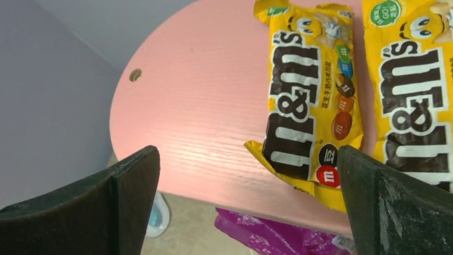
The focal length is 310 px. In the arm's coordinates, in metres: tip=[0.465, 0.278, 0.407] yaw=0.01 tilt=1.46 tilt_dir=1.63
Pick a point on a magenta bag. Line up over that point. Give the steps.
Magenta bag: pixel (308, 252)
Going straight down, the gripper lands at: (249, 152)
Offset right in the image ≈ -0.010 m, ignoring height (the point only appears right of the landing spot because of the viewpoint)
Offset up in the image ≈ -0.025 m
Image right, in the arm's axes = (cos(yaw), sin(yaw)) = (cos(0.01), sin(0.01)) = (1.000, 0.010)
Image up, in the arm's axes = (-sin(yaw), cos(yaw)) = (-0.010, 1.000)
Move = offset right · image right + offset up · image up = -0.010 · (1.000, 0.010) + (-0.025) · (-0.010, 1.000) = (-0.010, -0.025) m
New position = tip + move = (0.465, 0.278) + (-0.010, -0.025) = (0.455, 0.253) m
Distance to move = √((-0.010)² + (-0.025)²) = 0.027 m
Already lined up (within 0.02 m)? 0.027 ≥ 0.02, so no
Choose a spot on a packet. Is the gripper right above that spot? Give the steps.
Packet: pixel (447, 135)
Going straight down, the gripper lands at: (249, 152)
Offset right in the image ≈ 0.086 m
Offset up in the image ≈ -0.006 m, ignoring height (the point only appears above the landing spot because of the viewpoint)
Image right, in the arm's axes = (cos(yaw), sin(yaw)) = (cos(0.01), sin(0.01)) = (1.000, 0.010)
Image up, in the arm's axes = (-sin(yaw), cos(yaw)) = (-0.010, 1.000)
Move = offset right · image right + offset up · image up = 0.086 · (1.000, 0.010) + (-0.006) · (-0.010, 1.000) = (0.086, -0.005) m
New position = tip + move = (0.465, 0.278) + (0.086, -0.005) = (0.551, 0.273) m
Distance to move = √(0.086² + (-0.005)²) = 0.086 m
Lined up (within 0.02 m)? 0.086 ≥ 0.02, so no
